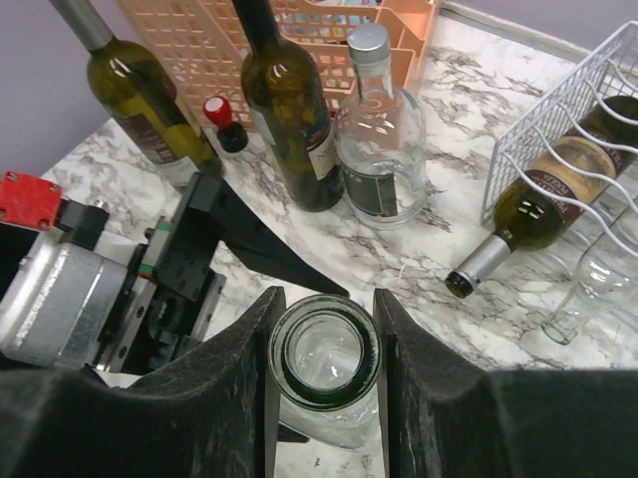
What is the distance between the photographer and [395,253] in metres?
0.498

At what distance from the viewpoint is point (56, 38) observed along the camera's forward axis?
2.072ft

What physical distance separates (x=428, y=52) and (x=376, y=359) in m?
0.634

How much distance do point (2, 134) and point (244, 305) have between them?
452mm

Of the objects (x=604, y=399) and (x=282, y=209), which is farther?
(x=282, y=209)

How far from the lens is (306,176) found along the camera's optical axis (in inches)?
18.81

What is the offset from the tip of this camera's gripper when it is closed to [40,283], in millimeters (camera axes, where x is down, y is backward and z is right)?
(-4, -8, -103)

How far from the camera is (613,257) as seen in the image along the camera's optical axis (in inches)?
17.36

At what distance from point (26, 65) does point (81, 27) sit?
306mm

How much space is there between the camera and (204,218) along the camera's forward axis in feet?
0.742

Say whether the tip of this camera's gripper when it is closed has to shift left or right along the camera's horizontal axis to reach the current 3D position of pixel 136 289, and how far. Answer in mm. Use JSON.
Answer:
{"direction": "left", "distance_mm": 89}

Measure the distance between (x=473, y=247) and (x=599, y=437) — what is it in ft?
1.569

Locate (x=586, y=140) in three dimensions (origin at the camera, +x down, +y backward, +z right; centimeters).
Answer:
(-10.1, -42.2, 27.4)

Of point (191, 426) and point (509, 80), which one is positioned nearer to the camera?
point (191, 426)

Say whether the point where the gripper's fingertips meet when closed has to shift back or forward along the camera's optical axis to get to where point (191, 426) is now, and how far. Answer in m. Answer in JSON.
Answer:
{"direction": "back", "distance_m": 0.091}

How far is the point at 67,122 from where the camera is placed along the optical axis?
701 millimetres

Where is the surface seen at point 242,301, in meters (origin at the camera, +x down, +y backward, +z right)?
(0.072, -0.509, -0.088)

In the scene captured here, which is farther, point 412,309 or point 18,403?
point 412,309

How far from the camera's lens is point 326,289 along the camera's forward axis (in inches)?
11.15

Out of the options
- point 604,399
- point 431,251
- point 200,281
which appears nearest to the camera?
point 604,399

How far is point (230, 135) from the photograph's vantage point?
602mm

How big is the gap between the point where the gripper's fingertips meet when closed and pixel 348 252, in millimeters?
364

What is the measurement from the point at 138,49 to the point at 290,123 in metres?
0.175

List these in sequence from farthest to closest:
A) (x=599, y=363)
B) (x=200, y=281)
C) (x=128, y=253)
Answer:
(x=599, y=363) > (x=200, y=281) > (x=128, y=253)

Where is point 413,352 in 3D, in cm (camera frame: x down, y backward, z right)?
(2.3, -8.8, 2.0)

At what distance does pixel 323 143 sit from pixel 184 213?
0.252 m

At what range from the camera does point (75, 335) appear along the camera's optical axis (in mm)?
171
